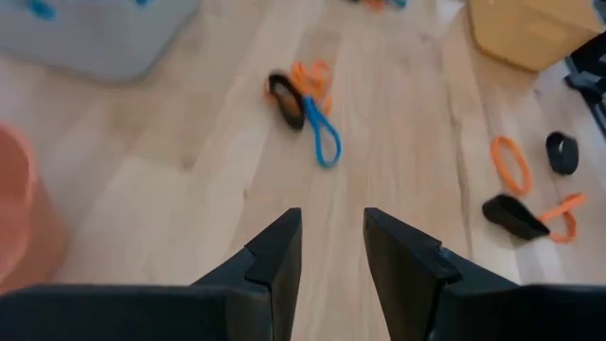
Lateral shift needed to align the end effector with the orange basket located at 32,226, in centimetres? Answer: 13.1 left
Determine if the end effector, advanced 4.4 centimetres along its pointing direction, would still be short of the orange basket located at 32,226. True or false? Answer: False.
